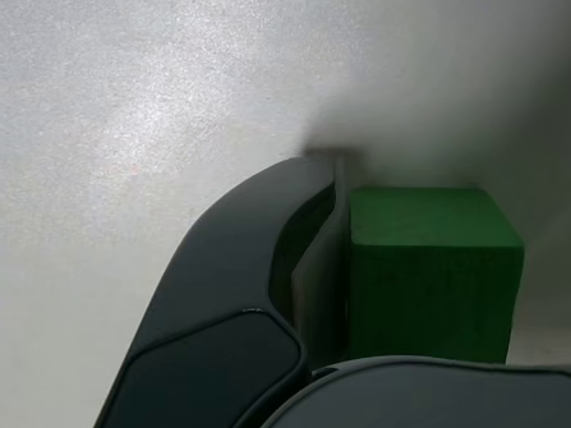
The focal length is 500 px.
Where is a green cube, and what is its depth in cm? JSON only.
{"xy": [431, 268], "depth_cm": 10.3}
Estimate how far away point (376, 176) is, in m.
0.14
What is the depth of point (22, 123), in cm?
13.5
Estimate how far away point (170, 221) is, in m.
0.14
